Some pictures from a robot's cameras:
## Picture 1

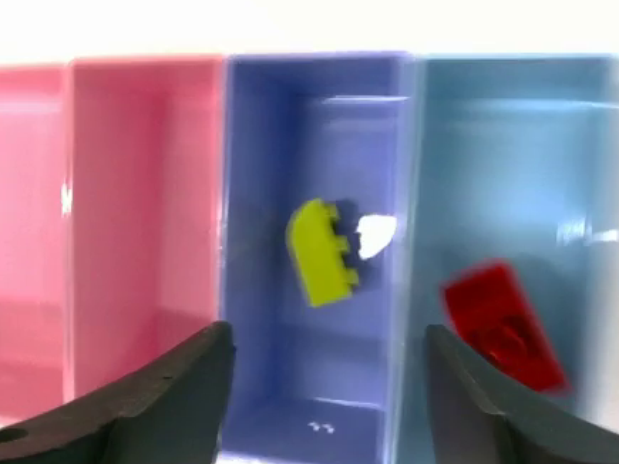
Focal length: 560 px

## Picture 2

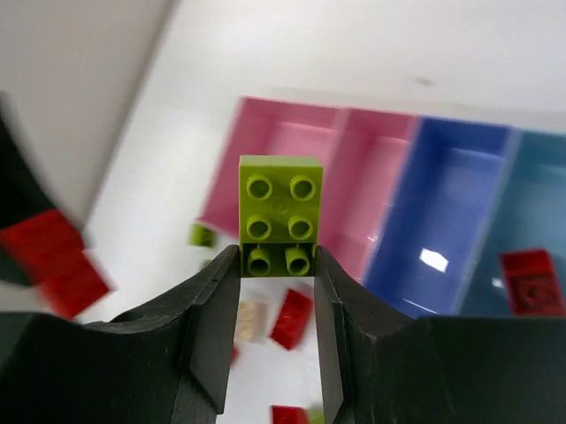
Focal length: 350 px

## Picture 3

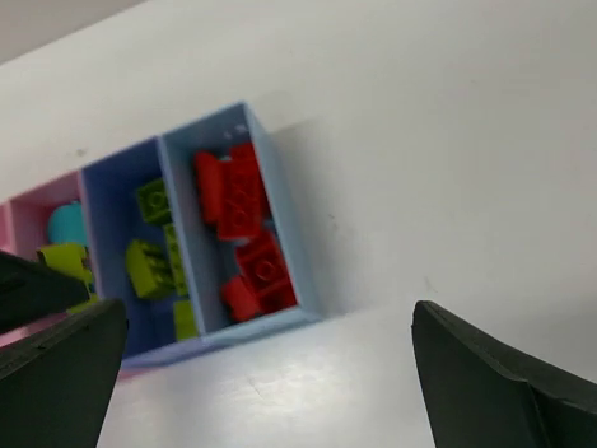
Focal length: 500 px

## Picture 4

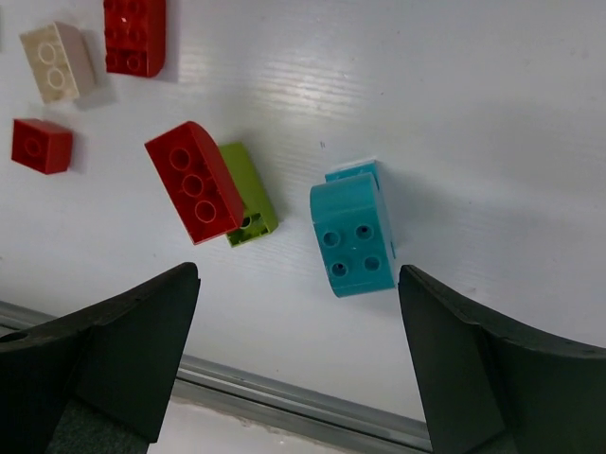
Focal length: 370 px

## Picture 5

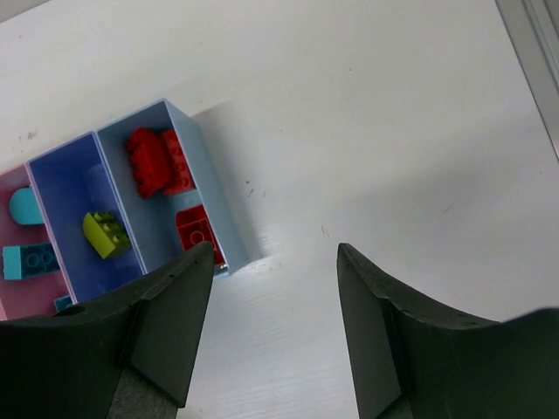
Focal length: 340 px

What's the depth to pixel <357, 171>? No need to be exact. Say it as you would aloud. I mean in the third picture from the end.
forty-two centimetres

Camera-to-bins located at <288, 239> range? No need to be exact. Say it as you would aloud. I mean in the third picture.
thirty-seven centimetres

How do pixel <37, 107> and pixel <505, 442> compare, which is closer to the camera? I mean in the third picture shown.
pixel <505, 442>

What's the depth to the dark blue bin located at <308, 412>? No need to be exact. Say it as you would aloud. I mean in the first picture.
twenty-eight centimetres

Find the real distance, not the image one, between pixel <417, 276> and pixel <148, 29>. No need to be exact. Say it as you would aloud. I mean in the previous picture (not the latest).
twenty-two centimetres

